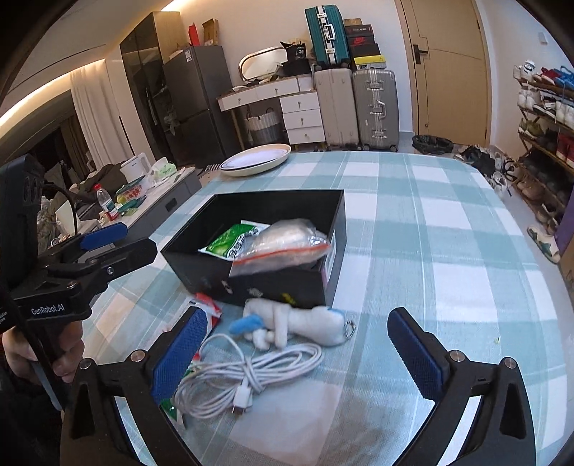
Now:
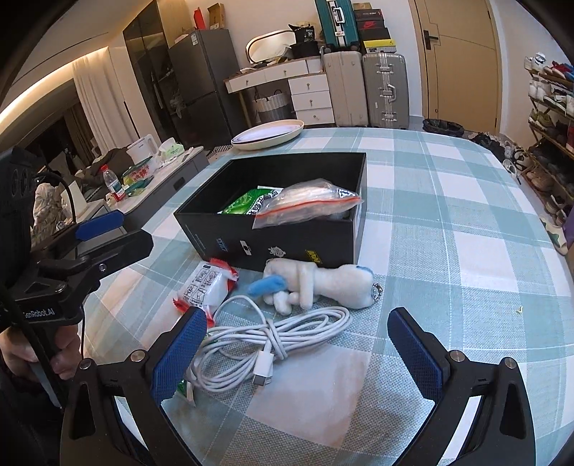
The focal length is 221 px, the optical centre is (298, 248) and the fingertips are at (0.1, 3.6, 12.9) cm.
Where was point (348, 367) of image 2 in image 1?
[321, 398]
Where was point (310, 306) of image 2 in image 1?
[285, 344]
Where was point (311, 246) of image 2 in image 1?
[285, 289]
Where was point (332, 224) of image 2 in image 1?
[303, 272]
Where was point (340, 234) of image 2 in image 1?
[311, 281]
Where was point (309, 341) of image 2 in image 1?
[283, 377]
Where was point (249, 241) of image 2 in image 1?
[230, 282]
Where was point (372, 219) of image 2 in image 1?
[351, 254]
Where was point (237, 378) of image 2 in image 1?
[220, 406]
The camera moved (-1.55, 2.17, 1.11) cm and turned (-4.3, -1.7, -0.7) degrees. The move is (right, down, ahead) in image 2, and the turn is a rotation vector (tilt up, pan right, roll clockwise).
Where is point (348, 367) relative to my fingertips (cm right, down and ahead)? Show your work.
In image 1: (321, 398)
Lens distortion: too large to triangulate
Depth ≈ 14.1 cm
Right of the camera ≈ 3.7 cm
Down from the camera ≈ 8.6 cm
Offset = (right, down, depth) - fingertips = (3.7, 8.6, 14.1) - (0.1, 3.6, 12.9) = (3.6, 5.0, 1.2) cm
Would closing now pinch that exact spot? no
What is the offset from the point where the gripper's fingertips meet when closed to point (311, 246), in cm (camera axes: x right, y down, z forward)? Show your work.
In image 1: (285, 289)
Lens distortion: small
Without the rotation = (285, 289) rotated by (4.3, 1.7, 0.7) degrees = (291, 272)
Parallax in y = 272 - 246 = 26 px
Pixels from centre = 272 - 248 = 24 px
Depth = (focal length · move down - pixels from centre · move ahead) / parallax = (221 · 2.17 - 24 · 1.11) / 26 = (479.57 - 26.64) / 26 = 452.93 / 26 = 17.4 cm
Right of the camera = (x - centre x) · depth / focal length = (311 - 298) · 17.4 / 221 = 1.0 cm
Down from the camera = (y - centre y) · depth / focal length = (246 - 248) · 17.4 / 221 = -0.2 cm
Offset = (right, down, depth) - fingertips = (1.0, -0.2, 17.4) - (0.1, 3.6, 12.9) = (0.9, -3.8, 4.5) cm
Would closing now pinch that exact spot? no
